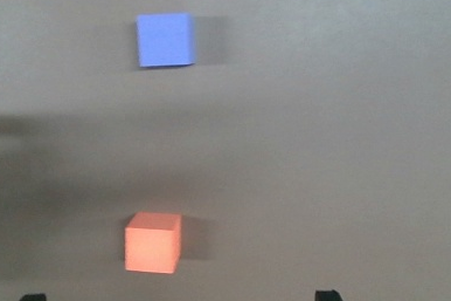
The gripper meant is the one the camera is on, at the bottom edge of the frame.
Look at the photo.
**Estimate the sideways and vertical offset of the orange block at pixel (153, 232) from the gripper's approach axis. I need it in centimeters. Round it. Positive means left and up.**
(+6, -11)

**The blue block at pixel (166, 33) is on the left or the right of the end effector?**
left

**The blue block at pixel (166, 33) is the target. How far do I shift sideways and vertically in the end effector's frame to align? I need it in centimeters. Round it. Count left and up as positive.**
(+4, +13)

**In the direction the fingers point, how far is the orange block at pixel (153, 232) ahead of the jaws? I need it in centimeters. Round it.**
41

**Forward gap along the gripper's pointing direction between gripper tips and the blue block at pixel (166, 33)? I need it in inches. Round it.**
15

